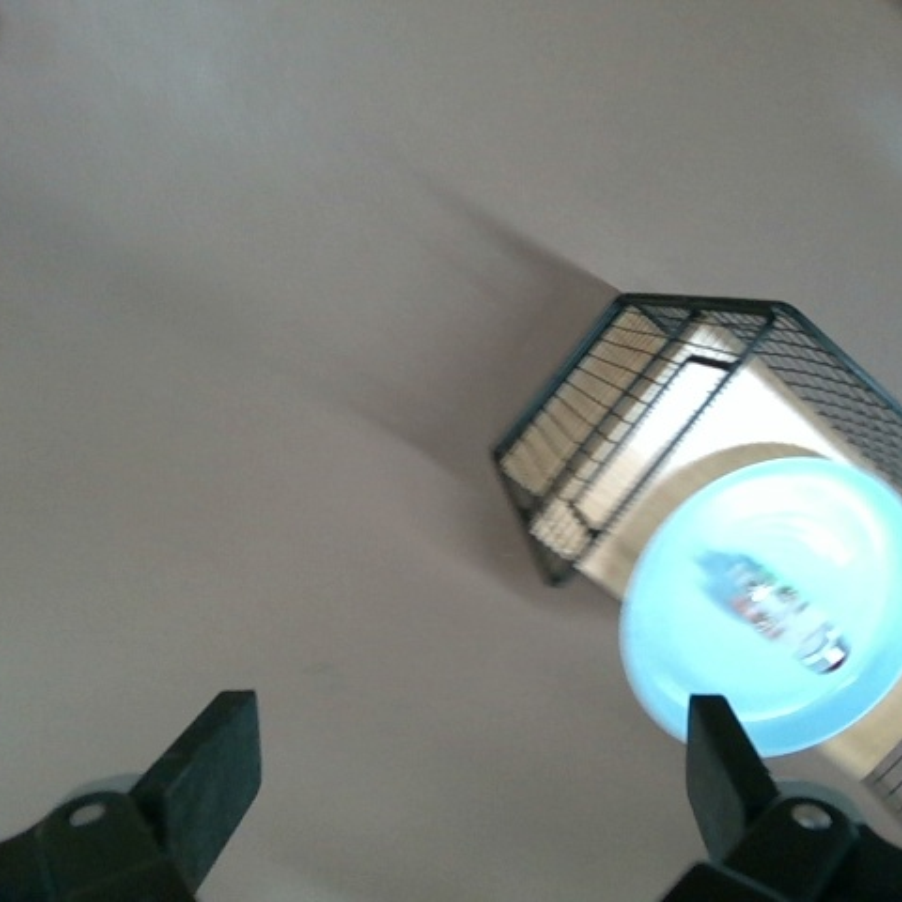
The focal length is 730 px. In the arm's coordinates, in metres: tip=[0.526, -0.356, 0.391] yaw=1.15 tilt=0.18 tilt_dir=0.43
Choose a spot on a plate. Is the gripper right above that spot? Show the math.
Plate: pixel (852, 534)
Spot straight below the gripper: (434, 437)
Error right in the image: about 0.240 m
Error up in the image: about -0.040 m
Image right, in the arm's axes = (cos(yaw), sin(yaw)) = (cos(1.15), sin(1.15)) = (0.408, 0.913)
Image up, in the arm's axes = (-sin(yaw), cos(yaw)) = (-0.913, 0.408)
Move = error right * image right + error up * image up = 0.240 * (0.408, 0.913) + (-0.040) * (-0.913, 0.408) = (0.134, 0.203) m
New position = tip + move = (0.526, -0.356) + (0.134, 0.203) = (0.660, -0.153) m
Length of the move = sqrt(0.134^2 + 0.203^2) = 0.243 m
Lined up (within 0.02 m)? 0.243 >= 0.02, so no
